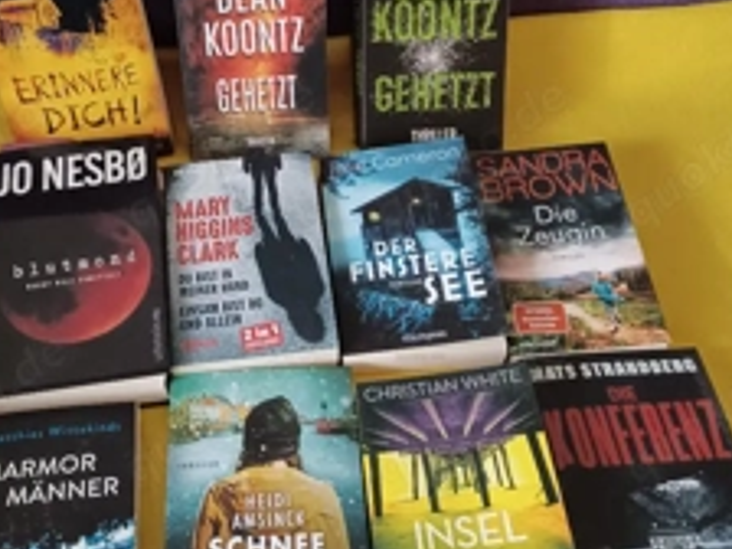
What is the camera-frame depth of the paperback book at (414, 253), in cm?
74.3
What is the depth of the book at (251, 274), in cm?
73.5
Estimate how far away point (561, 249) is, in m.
0.73
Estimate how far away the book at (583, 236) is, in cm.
74.2
